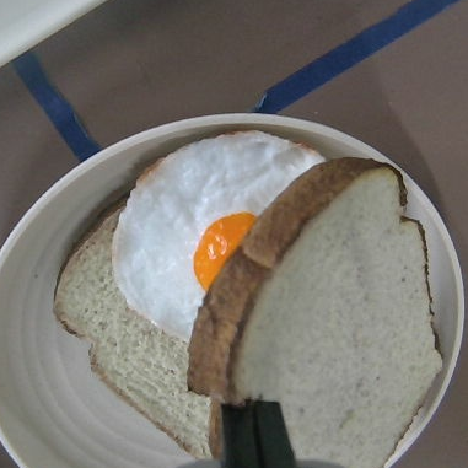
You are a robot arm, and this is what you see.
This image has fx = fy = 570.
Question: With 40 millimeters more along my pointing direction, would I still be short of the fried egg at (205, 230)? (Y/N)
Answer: Y

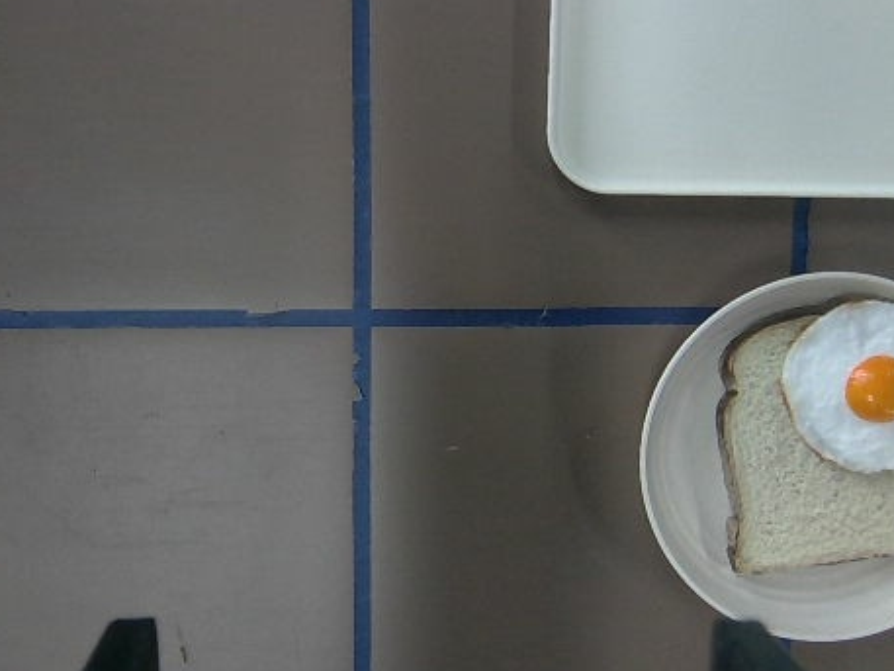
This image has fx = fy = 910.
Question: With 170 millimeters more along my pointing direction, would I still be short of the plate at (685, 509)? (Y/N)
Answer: Y

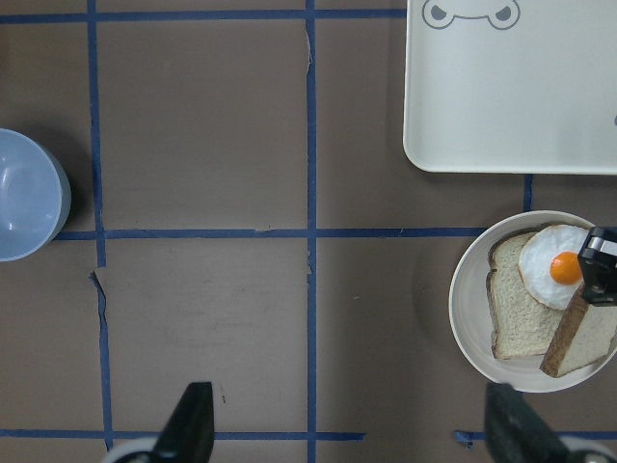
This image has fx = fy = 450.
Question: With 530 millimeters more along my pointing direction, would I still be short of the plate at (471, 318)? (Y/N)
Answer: N

